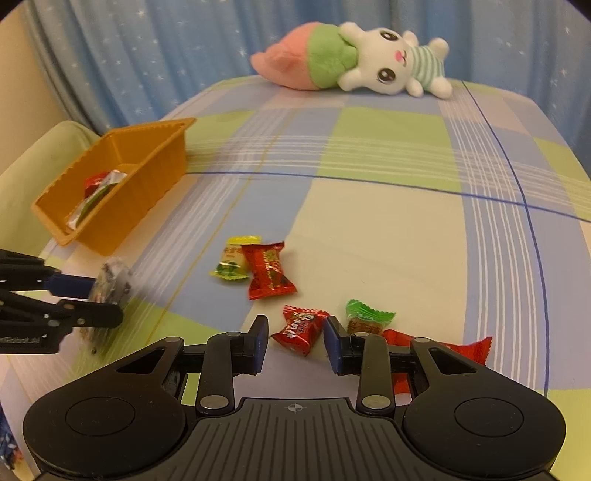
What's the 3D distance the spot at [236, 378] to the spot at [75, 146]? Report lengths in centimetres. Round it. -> 134
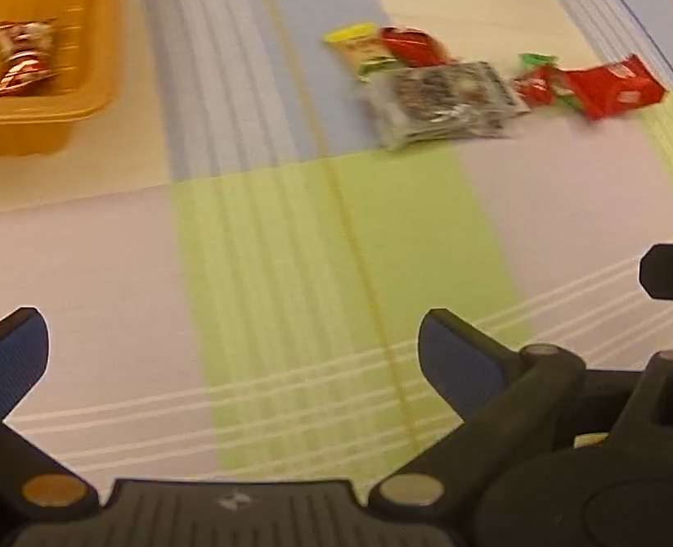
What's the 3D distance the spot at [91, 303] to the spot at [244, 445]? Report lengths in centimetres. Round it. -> 9
